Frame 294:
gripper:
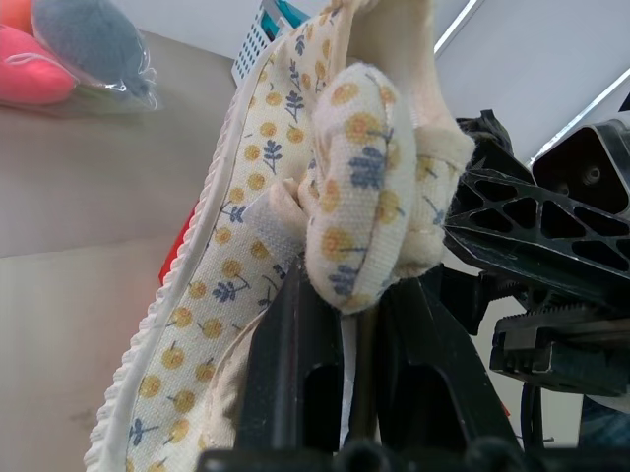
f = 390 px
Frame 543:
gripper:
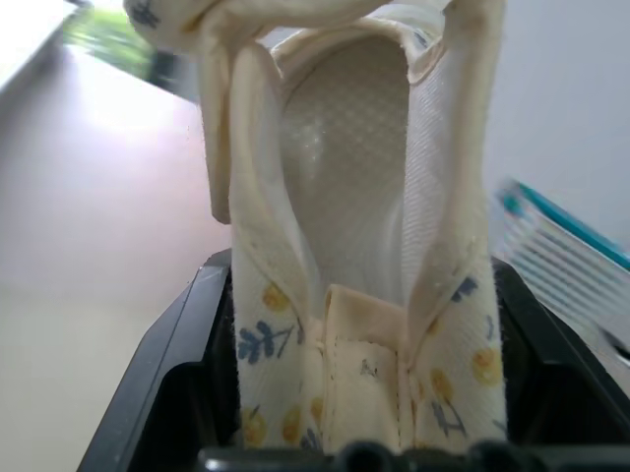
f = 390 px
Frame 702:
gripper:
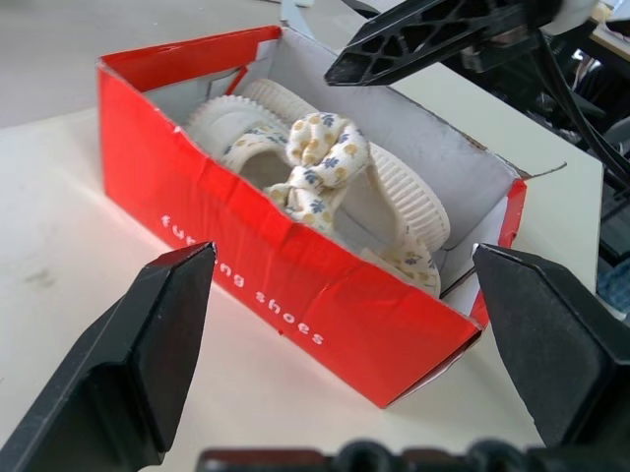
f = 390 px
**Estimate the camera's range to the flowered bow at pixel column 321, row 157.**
17.4 cm

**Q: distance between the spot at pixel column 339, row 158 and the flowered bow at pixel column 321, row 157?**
0.9 cm

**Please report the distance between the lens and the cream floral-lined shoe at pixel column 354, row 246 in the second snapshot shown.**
11.0 cm

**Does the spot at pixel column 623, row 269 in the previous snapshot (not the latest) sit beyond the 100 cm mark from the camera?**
No

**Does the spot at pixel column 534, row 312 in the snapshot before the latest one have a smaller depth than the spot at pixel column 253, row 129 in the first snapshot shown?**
Yes

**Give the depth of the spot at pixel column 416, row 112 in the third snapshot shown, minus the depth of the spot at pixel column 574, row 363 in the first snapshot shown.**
13.6 cm

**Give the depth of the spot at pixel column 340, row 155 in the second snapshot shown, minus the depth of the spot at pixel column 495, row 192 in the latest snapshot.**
-13.7 cm

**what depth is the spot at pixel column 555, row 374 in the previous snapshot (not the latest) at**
6.0 cm

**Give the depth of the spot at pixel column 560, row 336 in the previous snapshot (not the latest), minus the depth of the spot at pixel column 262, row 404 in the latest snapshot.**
-10.2 cm

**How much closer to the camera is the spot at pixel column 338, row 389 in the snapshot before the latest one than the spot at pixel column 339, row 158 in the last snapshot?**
9.5 cm

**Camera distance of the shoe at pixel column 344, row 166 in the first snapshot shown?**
5.9 cm

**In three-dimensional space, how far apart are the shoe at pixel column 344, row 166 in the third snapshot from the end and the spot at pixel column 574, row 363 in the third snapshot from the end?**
10.7 cm

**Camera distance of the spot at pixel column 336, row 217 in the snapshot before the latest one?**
11.4 cm

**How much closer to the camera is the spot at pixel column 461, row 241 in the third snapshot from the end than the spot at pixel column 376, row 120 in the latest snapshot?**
16.4 cm

